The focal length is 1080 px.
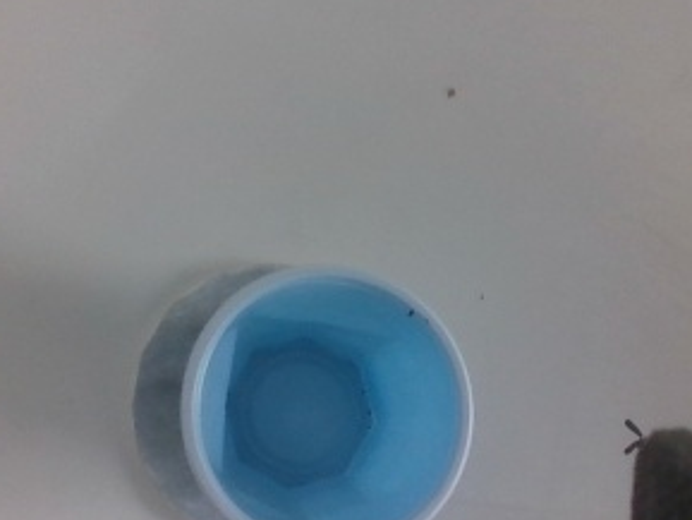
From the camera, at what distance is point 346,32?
376mm

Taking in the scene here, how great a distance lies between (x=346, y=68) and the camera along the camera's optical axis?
0.37m

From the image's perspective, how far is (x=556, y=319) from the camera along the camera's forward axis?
0.36 metres

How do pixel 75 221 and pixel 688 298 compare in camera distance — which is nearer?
pixel 75 221

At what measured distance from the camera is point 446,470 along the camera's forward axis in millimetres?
303

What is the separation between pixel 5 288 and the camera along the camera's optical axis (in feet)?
1.08

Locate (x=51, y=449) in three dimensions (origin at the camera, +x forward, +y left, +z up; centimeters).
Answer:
(32.4, 8.9, -5.7)

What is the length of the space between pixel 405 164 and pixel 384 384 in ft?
0.25

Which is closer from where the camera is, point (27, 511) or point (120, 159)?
point (27, 511)

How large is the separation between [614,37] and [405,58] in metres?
0.07

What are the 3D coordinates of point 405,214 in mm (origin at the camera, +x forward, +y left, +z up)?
(364, -20, 15)

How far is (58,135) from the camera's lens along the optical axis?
0.35 meters

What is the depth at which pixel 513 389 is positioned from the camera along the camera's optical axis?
0.36 metres

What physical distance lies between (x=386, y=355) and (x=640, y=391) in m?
0.09

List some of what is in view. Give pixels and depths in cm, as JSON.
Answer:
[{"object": "cup", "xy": [312, 408], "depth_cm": 34.1}]

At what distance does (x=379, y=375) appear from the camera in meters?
0.34
